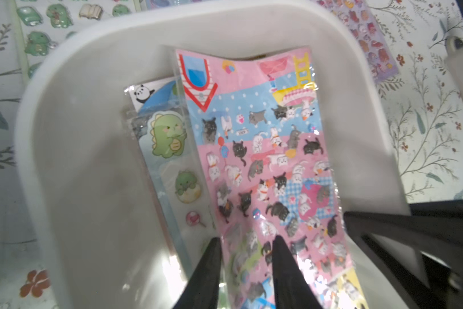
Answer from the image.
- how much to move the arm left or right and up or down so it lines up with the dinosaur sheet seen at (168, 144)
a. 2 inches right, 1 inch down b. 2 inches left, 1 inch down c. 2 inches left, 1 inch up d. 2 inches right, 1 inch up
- c
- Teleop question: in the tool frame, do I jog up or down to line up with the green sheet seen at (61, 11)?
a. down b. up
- b
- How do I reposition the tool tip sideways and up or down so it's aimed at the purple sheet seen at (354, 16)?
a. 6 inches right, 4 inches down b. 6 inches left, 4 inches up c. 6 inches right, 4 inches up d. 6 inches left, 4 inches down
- c
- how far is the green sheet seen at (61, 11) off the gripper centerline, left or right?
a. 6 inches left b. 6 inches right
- a
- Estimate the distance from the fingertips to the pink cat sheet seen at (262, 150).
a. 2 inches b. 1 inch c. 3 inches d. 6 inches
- a
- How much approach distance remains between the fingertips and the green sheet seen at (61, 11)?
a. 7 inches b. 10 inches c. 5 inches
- c
